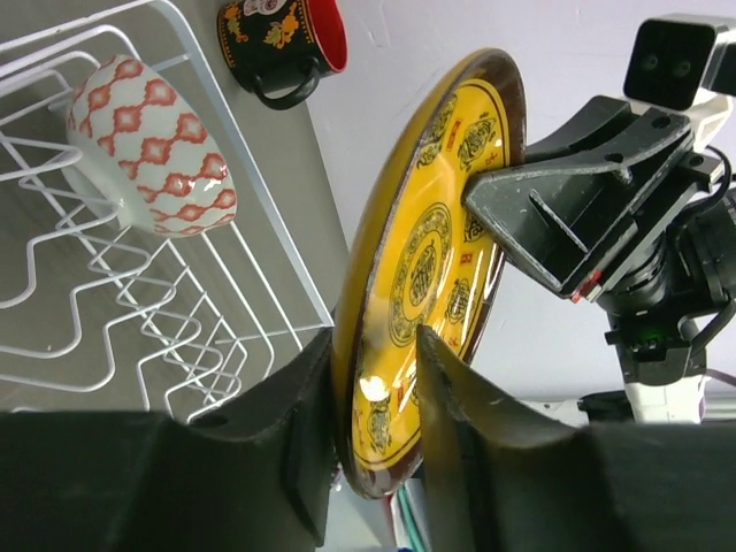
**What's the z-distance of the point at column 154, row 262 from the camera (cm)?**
36.8 cm

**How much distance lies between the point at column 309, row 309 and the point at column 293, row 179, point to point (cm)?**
17.9 cm

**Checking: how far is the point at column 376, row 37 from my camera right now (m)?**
0.640 m

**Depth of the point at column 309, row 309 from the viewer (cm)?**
61.6 cm

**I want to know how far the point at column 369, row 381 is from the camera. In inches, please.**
6.1 in

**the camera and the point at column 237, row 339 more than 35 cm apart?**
Yep

